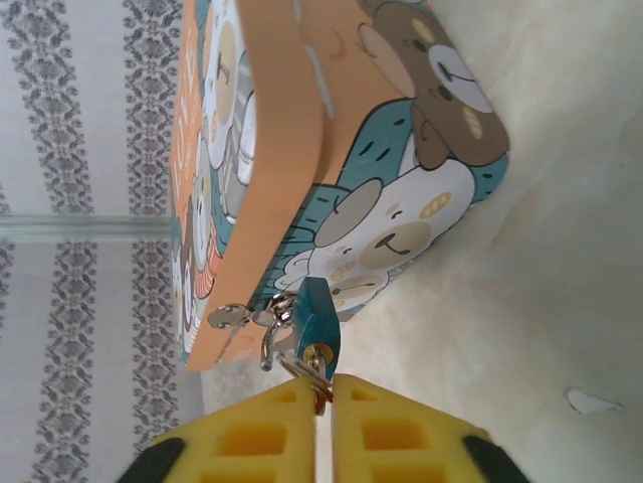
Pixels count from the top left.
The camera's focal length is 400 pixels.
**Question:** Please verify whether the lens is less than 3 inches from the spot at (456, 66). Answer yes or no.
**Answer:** No

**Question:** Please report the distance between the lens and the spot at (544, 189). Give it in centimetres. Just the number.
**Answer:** 9.8

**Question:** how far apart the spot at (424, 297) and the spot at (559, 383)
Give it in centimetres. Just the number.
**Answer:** 5.2

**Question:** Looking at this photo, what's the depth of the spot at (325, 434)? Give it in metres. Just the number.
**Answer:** 0.090

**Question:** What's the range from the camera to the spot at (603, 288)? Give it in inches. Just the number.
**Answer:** 3.4

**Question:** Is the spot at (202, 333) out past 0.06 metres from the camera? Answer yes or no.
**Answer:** Yes

